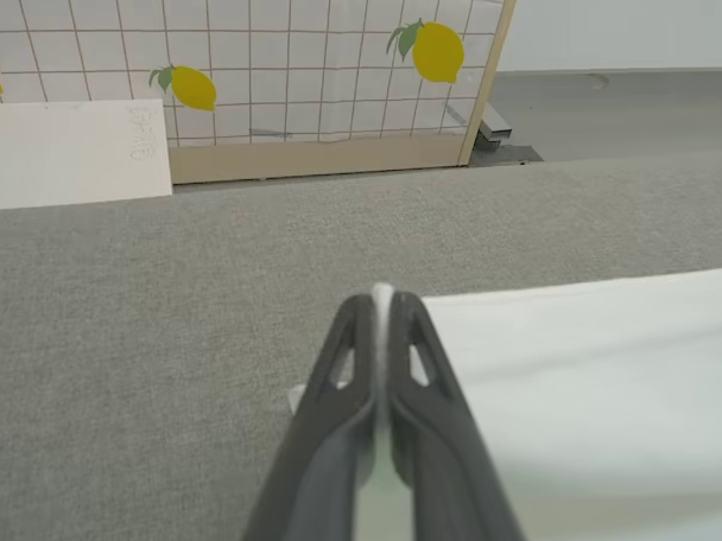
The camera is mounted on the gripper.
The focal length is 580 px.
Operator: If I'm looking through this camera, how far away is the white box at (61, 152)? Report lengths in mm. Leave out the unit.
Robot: 657
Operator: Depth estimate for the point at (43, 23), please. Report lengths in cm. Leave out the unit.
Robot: 64.7
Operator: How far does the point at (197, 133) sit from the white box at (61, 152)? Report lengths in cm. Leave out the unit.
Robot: 19.5
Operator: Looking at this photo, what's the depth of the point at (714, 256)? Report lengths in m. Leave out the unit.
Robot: 0.315
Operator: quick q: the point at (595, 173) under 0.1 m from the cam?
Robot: Nope
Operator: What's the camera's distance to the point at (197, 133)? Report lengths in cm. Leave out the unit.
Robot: 80.5
